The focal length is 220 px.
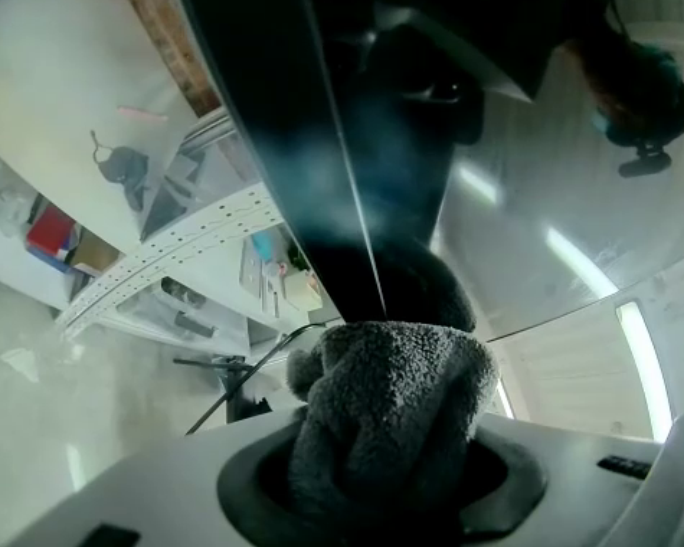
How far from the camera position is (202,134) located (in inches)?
27.87

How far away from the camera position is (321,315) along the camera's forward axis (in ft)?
4.57

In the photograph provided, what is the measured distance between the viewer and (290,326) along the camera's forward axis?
38.95 inches

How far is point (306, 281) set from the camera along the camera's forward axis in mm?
1066

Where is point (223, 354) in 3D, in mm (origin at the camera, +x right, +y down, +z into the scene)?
(-630, 409, 1055)

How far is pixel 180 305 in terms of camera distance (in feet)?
2.00

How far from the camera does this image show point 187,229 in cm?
39.0

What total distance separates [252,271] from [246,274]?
4.0 centimetres

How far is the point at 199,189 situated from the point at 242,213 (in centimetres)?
36.9

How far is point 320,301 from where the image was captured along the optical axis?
3.741 ft

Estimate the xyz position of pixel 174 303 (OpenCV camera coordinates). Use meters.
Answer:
(-0.507, 0.077, 0.592)

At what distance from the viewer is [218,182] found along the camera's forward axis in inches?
29.24

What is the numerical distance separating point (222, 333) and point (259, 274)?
272 mm

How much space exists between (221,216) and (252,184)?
9.3 centimetres

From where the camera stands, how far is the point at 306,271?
110.1cm

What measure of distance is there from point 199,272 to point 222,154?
558mm

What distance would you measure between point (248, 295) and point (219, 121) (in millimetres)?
647

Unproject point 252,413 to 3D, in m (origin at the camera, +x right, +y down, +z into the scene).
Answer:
(-0.367, 0.534, 0.739)
